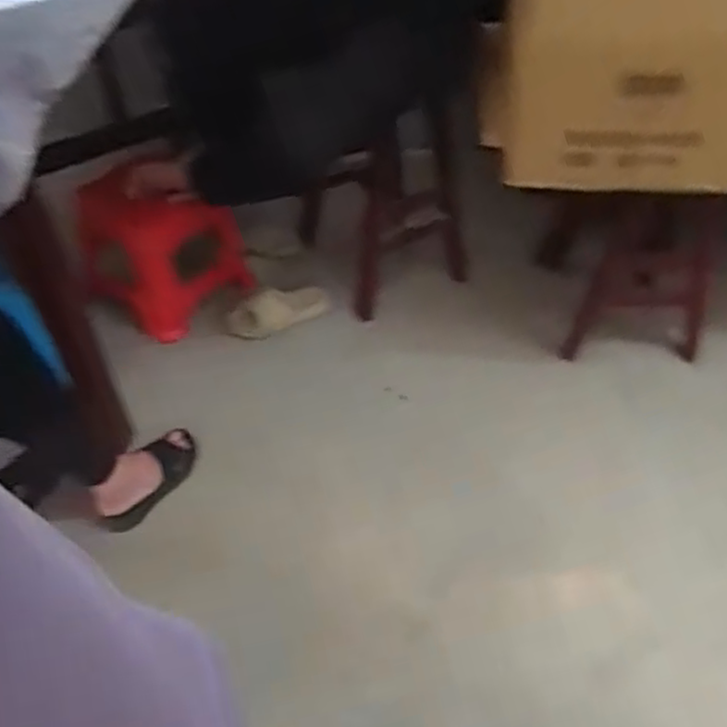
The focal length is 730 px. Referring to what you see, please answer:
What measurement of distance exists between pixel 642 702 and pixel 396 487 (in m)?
0.599

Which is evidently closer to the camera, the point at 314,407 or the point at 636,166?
the point at 636,166

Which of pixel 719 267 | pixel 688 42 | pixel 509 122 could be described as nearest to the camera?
pixel 688 42

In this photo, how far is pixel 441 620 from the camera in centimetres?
125.8

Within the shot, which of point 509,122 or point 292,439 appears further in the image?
point 292,439

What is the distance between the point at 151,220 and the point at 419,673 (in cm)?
106.3

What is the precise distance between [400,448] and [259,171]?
71.0 cm

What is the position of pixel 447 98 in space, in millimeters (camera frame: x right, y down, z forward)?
(176, -547, 1592)

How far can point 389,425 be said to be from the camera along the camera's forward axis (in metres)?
1.535

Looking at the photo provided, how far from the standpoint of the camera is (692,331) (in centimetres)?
168.9

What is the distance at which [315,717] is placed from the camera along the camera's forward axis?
3.787 feet

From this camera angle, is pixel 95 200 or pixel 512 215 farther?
pixel 512 215

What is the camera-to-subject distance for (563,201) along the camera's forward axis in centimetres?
183.0

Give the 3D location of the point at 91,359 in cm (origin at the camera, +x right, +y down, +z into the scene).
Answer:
(-49.5, -0.4, 136.0)

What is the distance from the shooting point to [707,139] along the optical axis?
109.5cm

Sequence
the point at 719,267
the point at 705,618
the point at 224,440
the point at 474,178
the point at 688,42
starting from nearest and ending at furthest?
the point at 688,42, the point at 705,618, the point at 224,440, the point at 719,267, the point at 474,178

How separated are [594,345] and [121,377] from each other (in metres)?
1.018

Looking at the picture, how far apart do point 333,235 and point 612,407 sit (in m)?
0.739

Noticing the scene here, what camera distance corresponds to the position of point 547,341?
1643mm

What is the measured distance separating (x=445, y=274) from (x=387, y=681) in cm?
88.3

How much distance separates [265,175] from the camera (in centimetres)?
172.1

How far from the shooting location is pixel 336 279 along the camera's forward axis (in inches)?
67.90

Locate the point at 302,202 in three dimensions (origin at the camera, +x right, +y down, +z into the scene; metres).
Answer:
(-0.135, -0.359, 1.709)
